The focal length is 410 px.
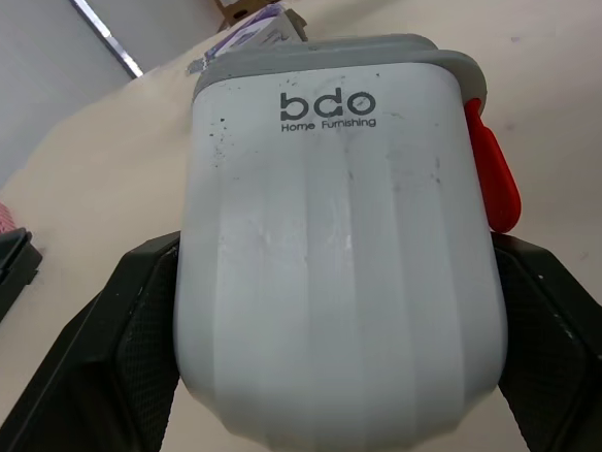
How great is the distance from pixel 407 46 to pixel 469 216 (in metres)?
0.042

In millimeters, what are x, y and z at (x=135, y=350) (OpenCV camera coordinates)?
(-25, 19, 61)

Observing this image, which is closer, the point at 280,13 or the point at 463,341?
the point at 463,341

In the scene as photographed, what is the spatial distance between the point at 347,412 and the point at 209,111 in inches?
2.58

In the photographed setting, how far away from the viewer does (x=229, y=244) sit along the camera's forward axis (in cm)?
7.1

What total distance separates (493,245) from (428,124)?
1.09 inches

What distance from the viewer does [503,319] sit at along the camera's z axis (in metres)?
0.069

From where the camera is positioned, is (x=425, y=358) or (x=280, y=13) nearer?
(x=425, y=358)

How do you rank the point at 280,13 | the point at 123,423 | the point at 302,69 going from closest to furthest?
1. the point at 123,423
2. the point at 302,69
3. the point at 280,13

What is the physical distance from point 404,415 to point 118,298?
49mm

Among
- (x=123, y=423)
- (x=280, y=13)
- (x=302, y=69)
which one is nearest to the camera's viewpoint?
(x=123, y=423)

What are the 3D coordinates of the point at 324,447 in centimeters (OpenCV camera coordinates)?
(0.4, 3.6, 6.5)

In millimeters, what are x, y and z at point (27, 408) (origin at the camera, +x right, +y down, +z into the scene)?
(-37, 25, 53)

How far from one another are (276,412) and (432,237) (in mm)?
38

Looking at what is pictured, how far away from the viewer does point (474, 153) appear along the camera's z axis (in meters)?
0.097

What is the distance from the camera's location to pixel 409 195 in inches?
2.82

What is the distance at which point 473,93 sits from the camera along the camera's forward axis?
0.314ft

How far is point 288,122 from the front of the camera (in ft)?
0.264

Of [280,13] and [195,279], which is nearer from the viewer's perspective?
[195,279]

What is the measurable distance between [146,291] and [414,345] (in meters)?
0.044

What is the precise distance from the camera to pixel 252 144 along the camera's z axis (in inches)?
3.15

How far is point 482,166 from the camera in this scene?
0.096 meters

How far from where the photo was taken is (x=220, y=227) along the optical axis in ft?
0.241
